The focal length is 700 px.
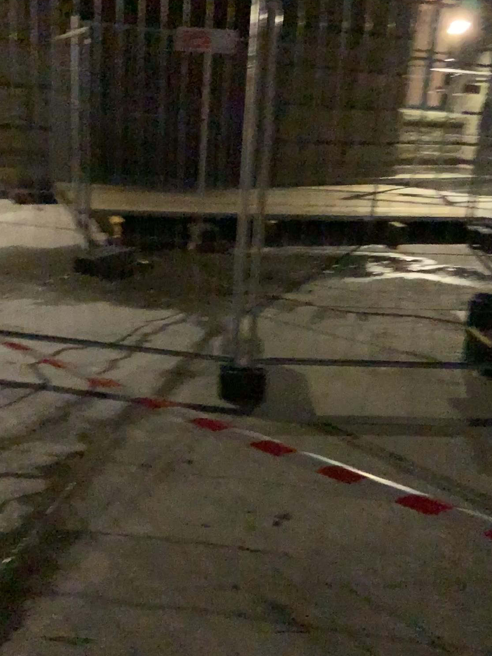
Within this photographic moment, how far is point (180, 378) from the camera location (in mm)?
3694

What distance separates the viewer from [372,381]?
3761mm

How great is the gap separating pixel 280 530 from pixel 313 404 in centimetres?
116

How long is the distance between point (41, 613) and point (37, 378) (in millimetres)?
1783

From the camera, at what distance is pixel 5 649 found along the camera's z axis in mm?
1811

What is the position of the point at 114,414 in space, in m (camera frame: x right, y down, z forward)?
(-0.61, 0.40, 3.25)

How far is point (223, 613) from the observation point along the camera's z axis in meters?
2.00

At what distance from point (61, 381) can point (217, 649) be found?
2.02 metres

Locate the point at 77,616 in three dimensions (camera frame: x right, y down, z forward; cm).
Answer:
(-47, 81, 195)

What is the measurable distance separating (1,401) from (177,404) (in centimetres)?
82

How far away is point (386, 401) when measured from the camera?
3574 millimetres

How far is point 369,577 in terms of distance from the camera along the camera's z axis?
2207 millimetres

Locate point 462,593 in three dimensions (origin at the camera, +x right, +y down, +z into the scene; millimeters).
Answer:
(664, 815, 2158)

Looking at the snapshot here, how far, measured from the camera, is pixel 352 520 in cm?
252

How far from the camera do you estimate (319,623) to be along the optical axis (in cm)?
199

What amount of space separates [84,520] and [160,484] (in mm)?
359

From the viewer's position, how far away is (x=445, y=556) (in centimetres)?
234
